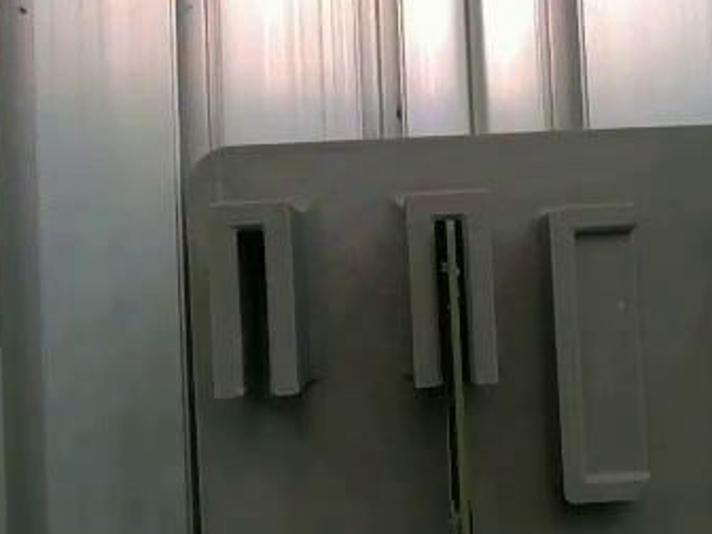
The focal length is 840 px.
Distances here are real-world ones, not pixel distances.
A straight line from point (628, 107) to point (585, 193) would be 1.0 inches long.
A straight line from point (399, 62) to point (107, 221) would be 2.8 inches long.
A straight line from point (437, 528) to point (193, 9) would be 4.9 inches long.
